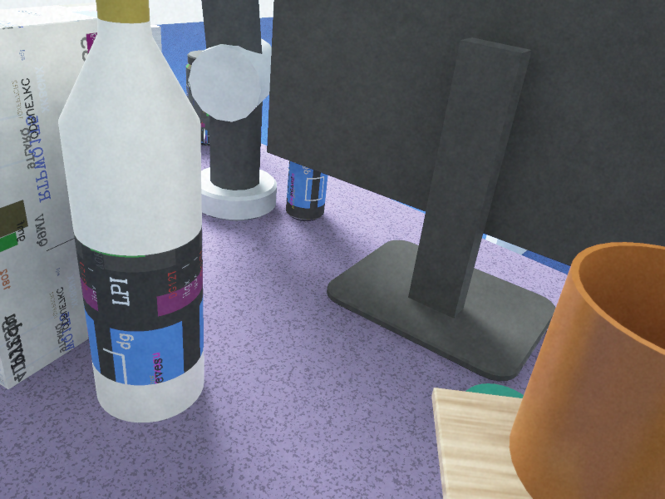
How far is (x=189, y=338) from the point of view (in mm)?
442

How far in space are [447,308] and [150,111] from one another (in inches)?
14.77

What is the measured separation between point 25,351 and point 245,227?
32.9cm

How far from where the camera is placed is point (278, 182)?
88.2 centimetres

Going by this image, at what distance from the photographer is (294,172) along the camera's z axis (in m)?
0.748

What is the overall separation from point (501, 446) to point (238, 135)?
1.802ft

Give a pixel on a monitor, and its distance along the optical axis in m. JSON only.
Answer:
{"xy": [505, 153], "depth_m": 0.535}

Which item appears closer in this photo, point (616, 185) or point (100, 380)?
point (100, 380)

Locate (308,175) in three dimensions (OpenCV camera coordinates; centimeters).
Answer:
(-3.1, -9.6, 74.3)

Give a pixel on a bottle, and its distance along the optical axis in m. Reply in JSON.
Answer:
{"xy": [136, 219], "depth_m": 0.367}

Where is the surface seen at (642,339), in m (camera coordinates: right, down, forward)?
(0.103, 0.030, 0.191)

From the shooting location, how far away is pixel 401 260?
0.696 metres

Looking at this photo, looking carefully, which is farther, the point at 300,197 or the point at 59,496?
the point at 300,197

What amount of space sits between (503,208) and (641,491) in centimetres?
37.4

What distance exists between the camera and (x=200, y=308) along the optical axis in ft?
1.475

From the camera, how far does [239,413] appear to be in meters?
0.475

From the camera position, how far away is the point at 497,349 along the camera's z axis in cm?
56.6

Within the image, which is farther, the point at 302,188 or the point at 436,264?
the point at 302,188

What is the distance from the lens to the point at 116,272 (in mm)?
385
